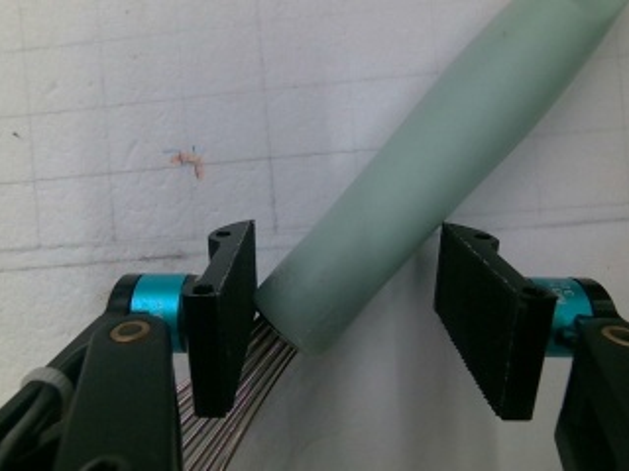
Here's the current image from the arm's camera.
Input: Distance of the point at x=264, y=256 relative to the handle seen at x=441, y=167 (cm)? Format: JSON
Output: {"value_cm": 5.6}
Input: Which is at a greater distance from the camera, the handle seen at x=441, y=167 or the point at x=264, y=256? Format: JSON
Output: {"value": "point at x=264, y=256"}
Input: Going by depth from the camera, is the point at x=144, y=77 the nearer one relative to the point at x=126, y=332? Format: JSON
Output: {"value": false}
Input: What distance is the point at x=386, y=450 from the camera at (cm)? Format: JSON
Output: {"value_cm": 11.9}
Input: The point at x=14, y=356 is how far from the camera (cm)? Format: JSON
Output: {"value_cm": 12.5}
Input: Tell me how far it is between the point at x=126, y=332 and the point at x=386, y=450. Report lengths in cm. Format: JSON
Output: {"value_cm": 8.7}
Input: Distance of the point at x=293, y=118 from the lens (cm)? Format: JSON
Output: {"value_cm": 12.1}
